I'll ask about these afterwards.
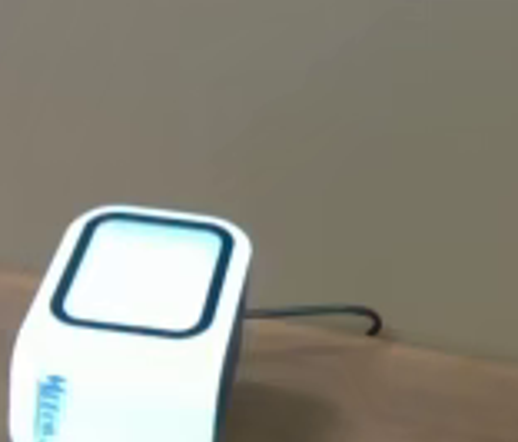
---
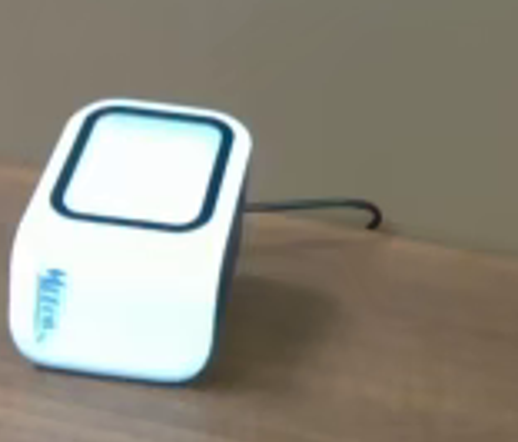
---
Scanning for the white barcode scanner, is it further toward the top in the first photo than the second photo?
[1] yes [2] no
2
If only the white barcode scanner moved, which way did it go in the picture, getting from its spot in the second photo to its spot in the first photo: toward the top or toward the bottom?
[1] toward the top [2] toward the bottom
2
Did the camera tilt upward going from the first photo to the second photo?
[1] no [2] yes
1
